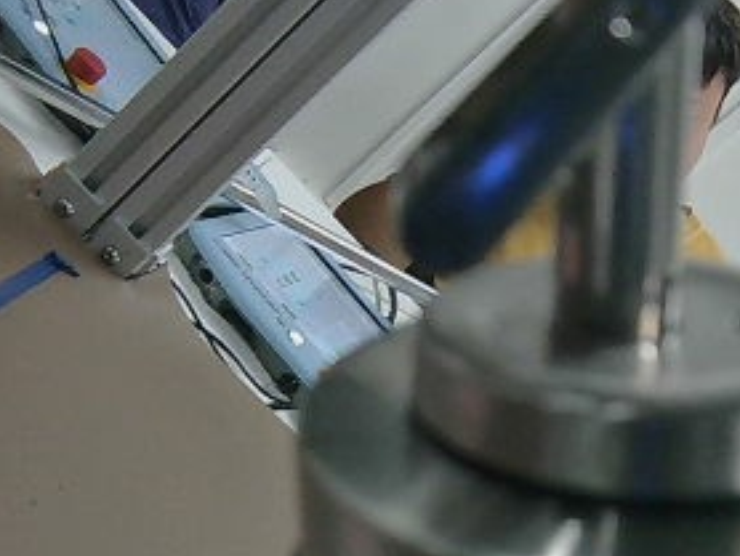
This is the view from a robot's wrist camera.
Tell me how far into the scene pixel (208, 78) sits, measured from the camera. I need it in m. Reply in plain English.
Seen from the camera, pixel (208, 78) lies at a depth of 0.623 m.
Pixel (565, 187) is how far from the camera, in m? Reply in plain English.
Pixel (565, 187) has a depth from the camera of 0.240 m.
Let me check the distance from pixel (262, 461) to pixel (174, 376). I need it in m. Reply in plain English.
The real-world distance between pixel (262, 461) and pixel (174, 376) is approximately 0.063 m.
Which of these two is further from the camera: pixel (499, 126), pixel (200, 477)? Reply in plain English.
From the camera's viewpoint, the farther of pixel (499, 126) and pixel (200, 477) is pixel (200, 477).
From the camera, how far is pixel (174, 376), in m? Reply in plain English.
The range from the camera to pixel (174, 376) is 0.640 m.
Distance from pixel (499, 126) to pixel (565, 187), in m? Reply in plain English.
Between pixel (565, 187) and pixel (499, 126), the distance is 0.025 m.
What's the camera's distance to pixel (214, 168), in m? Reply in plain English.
In this image, the depth of pixel (214, 168) is roughly 0.638 m.
